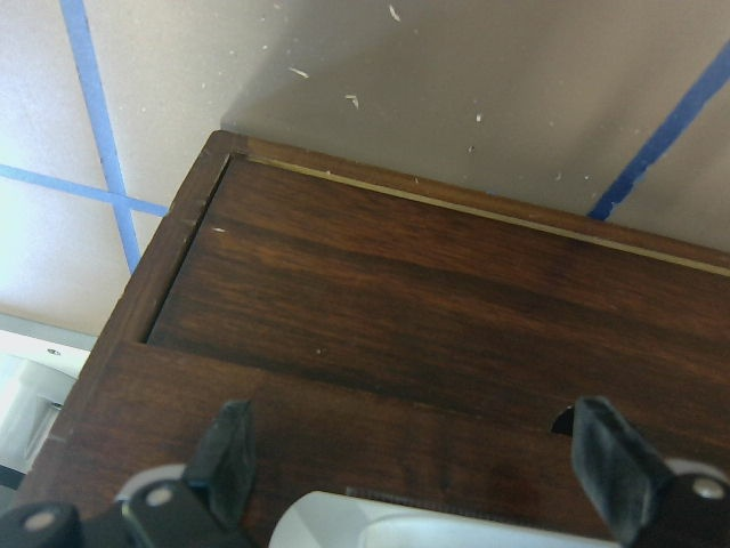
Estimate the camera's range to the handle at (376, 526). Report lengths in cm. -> 14.4cm
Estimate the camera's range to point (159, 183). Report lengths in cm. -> 28.4cm
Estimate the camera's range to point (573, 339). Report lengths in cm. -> 21.2cm
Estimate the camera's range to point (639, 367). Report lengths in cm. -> 21.0cm
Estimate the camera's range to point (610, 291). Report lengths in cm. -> 23.1cm
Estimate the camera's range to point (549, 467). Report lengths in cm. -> 16.5cm
